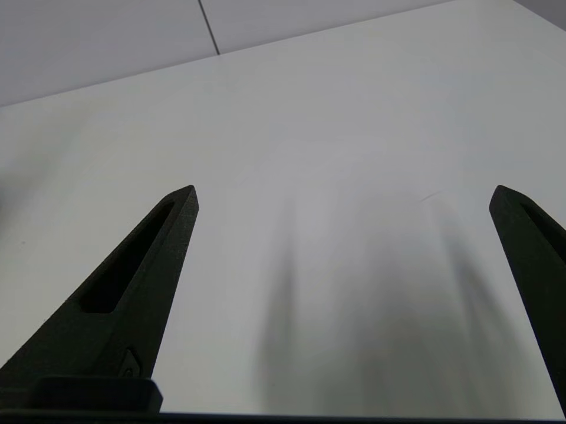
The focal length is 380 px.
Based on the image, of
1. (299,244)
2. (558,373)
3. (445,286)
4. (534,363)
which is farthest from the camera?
(299,244)

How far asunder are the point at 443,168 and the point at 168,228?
244mm

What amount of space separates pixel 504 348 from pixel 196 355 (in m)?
0.164

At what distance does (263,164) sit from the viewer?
0.346m

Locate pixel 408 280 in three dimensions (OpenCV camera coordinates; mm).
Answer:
(76, 41, 225)

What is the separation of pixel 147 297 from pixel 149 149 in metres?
0.341

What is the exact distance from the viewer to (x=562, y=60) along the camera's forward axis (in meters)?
0.365

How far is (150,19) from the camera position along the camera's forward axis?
529mm

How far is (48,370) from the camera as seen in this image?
0.070 metres

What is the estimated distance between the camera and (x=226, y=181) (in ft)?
1.108

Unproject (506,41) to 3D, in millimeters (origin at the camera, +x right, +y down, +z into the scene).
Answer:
(256, -195, 417)

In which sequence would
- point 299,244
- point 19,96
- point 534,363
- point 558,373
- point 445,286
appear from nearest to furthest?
point 558,373 → point 534,363 → point 445,286 → point 299,244 → point 19,96

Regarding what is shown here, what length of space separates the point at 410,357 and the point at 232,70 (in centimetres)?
44.1

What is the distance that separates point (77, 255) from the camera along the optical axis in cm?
30.7

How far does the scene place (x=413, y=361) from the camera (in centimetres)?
19.0

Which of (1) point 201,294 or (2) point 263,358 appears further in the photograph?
(1) point 201,294

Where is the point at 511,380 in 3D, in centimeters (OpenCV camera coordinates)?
(10.9, 8.0, 17.3)

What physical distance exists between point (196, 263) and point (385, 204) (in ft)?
0.466

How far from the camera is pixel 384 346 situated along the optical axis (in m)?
0.198

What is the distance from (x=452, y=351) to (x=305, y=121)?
0.860 feet

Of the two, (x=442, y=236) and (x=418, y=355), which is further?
(x=442, y=236)

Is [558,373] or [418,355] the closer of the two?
[558,373]

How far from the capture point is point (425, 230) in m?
0.249
